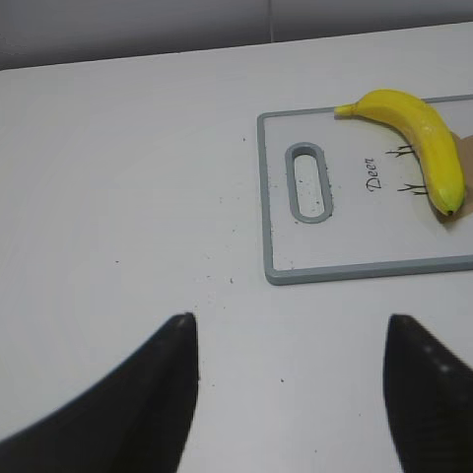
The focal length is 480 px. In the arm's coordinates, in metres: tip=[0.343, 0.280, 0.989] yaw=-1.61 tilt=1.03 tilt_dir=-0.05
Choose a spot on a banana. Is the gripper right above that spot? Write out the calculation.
Banana: pixel (398, 108)
Spot straight below the gripper: below the picture
Error right in the picture ~ 0.117 m
Error up in the picture ~ 0.351 m
Picture right, in the arm's axes = (cos(yaw), sin(yaw)) = (cos(-1.61), sin(-1.61)) = (-0.039, -0.999)
Picture up, in the arm's axes = (-sin(yaw), cos(yaw)) = (0.999, -0.039)
Move = error right * picture right + error up * picture up = 0.117 * (-0.039, -0.999) + 0.351 * (0.999, -0.039) = (0.346, -0.131) m
Goal = tip + move = (0.343, 0.280) + (0.346, -0.131) = (0.689, 0.149) m
Length of the move = sqrt(0.346**2 + (-0.131)**2) = 0.370 m
Lined up (within 0.02 m)? 0.370 >= 0.02, so no
